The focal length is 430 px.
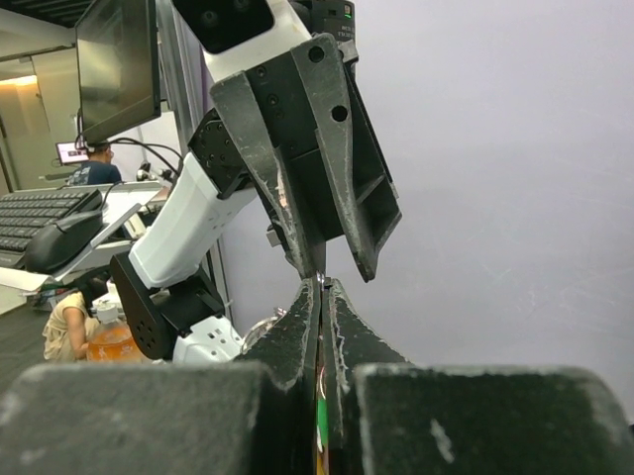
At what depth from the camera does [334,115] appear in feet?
0.669

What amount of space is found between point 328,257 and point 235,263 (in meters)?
0.172

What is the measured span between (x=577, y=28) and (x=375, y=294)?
46.4cm

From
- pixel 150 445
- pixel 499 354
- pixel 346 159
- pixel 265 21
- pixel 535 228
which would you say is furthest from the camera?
pixel 499 354

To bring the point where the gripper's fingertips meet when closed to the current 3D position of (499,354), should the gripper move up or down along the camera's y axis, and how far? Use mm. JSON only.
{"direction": "down", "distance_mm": 168}

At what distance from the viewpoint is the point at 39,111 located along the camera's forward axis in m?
4.052

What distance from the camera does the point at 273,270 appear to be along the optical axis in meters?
0.742

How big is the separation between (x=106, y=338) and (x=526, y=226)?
680 millimetres

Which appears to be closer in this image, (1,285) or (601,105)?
(1,285)

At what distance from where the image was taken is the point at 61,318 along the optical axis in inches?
101.30

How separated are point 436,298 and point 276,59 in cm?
53.8

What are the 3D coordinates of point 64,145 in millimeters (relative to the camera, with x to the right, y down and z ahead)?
(-2324, -845, 3984)

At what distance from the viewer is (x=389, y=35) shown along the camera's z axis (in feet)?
1.973

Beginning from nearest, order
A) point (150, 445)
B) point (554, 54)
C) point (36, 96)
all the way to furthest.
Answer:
point (150, 445) → point (554, 54) → point (36, 96)

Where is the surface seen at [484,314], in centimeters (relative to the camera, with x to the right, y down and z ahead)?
(26.2, 12.0, 65.9)

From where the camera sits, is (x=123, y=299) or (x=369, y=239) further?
(x=123, y=299)

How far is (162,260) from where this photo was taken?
1.453ft

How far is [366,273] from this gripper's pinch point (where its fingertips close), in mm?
26

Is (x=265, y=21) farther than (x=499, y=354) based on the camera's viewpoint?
No

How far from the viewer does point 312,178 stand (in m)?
0.232

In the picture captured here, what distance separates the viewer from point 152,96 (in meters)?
0.545

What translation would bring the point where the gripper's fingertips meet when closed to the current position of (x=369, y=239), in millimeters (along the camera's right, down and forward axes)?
(23, -16, 50)

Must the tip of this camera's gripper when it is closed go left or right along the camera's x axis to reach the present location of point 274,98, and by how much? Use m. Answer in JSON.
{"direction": "left", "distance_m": 0.023}

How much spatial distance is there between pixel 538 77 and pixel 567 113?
6.3 cm

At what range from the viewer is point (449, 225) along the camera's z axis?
2.107 feet

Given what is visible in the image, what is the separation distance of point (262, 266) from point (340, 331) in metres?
0.657

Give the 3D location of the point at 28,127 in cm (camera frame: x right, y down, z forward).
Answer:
(-273.8, -104.8, 409.8)
